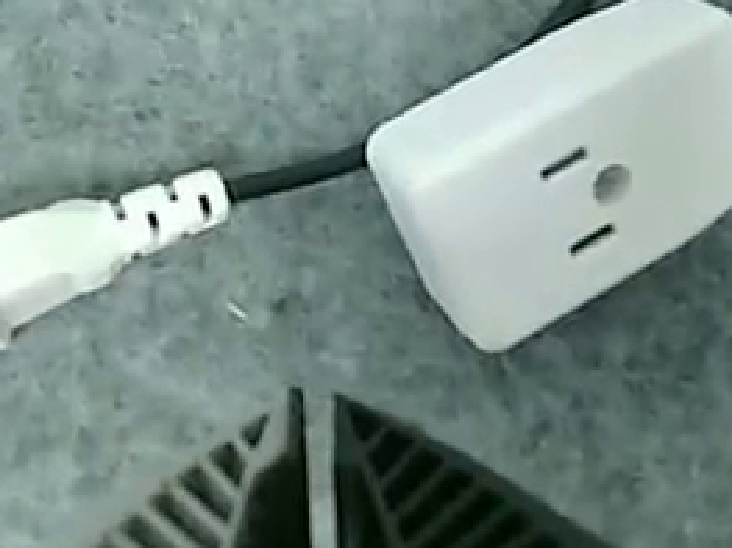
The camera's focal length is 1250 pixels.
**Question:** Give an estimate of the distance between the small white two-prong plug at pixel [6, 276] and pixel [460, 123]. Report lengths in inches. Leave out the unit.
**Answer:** 2.3

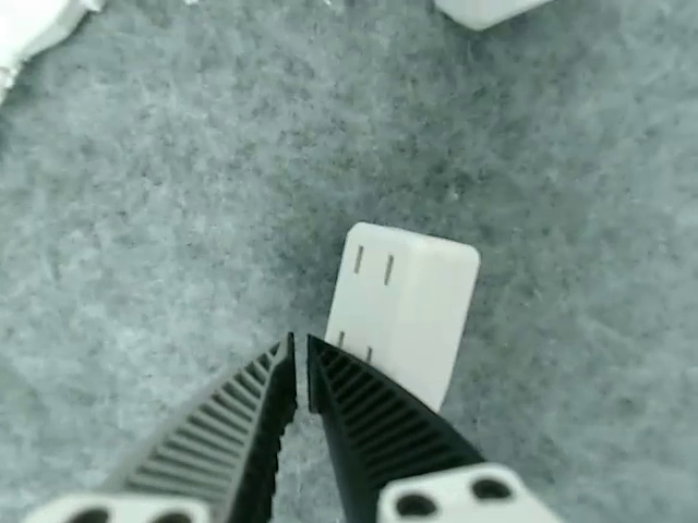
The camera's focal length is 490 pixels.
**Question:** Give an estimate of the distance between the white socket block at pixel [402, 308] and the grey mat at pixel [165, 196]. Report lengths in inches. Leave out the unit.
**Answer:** 2.7

